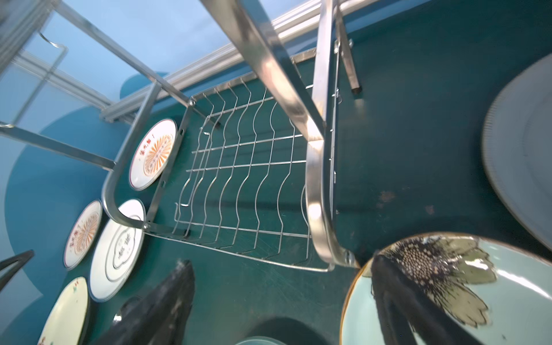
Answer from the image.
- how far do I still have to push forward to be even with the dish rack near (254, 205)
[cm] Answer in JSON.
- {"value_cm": 19.1}
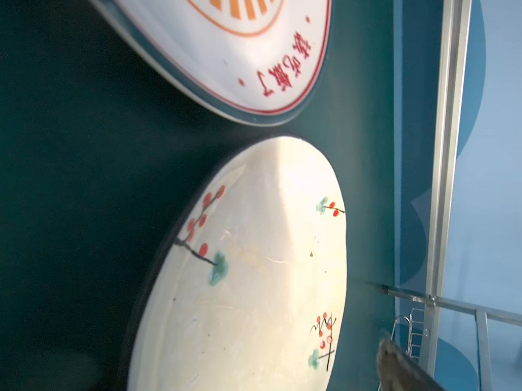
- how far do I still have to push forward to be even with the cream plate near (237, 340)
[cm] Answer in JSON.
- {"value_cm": 2.5}
